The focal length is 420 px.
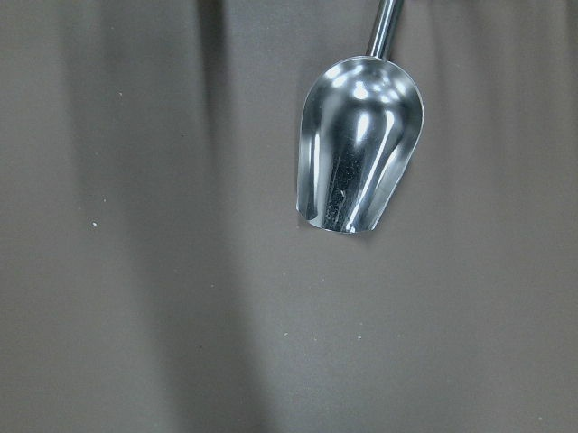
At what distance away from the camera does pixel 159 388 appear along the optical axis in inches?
15.16

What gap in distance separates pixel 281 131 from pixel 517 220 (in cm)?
22.8

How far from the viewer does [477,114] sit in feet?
1.218

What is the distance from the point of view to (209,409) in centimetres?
38.7

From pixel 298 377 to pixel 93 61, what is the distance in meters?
0.338

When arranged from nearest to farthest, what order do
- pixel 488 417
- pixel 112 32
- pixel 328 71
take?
1. pixel 328 71
2. pixel 112 32
3. pixel 488 417

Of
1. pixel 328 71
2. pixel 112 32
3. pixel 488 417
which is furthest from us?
pixel 488 417

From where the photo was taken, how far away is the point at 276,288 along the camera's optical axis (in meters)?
0.380

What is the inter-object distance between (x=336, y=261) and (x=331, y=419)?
0.149 m

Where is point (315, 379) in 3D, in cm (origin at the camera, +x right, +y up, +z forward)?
(2.4, -15.2, 38.6)

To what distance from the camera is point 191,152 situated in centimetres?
37.1

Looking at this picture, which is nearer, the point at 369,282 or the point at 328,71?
the point at 328,71

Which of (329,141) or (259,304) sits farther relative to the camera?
(259,304)

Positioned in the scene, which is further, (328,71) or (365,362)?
(365,362)

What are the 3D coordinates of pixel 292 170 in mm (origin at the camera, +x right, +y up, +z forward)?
(2, 40, 375)

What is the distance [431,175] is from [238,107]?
182mm

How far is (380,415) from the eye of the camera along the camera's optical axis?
0.389m

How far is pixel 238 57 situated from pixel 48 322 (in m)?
0.295

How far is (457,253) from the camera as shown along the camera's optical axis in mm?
380

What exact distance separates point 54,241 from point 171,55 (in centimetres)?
19.6

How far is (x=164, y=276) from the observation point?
1.242 feet

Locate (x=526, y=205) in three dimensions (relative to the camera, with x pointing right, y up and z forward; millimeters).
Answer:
(213, 9, 377)

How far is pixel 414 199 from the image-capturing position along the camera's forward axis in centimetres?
37.7
